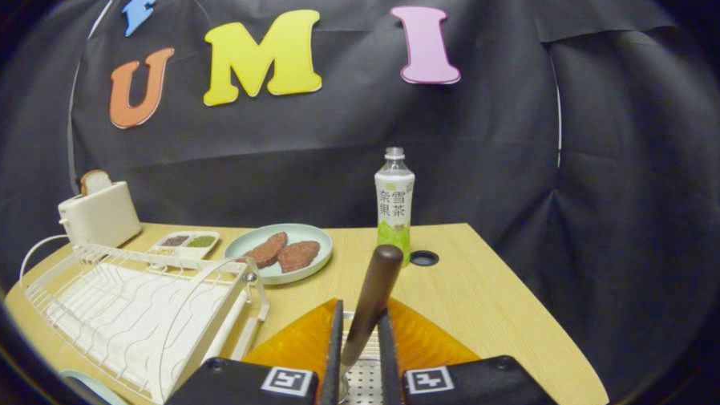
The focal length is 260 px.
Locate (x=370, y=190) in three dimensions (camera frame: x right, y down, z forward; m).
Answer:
(0.025, -0.034, 0.642)

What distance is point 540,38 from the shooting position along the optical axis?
0.47m

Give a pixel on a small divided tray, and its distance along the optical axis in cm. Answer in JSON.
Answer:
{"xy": [186, 242], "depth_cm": 47.5}

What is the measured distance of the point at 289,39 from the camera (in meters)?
0.52

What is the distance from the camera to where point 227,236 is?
21.37 inches

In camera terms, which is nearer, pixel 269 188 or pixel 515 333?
pixel 515 333

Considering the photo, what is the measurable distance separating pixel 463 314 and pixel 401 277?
12.3cm

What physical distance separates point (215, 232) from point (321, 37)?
617 mm

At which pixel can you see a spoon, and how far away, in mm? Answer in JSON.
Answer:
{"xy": [372, 296], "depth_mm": 110}

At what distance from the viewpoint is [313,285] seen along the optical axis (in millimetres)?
361

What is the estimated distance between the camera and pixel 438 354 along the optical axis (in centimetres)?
8.1

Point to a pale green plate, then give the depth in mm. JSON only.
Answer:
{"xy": [314, 236], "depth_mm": 498}

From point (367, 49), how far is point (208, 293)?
0.68 m

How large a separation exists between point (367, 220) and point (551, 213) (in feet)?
1.83

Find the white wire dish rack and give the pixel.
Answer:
[139,313]

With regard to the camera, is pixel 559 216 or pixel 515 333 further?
pixel 559 216

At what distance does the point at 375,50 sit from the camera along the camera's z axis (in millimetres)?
536

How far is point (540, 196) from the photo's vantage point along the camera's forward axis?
2.039 ft

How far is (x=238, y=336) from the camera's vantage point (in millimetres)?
238

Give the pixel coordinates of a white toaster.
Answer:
(99, 212)

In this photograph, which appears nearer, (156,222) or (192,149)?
(192,149)

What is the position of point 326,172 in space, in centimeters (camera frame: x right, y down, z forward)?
(-8.2, -8.6, 62.8)

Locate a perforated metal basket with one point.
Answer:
(362,389)
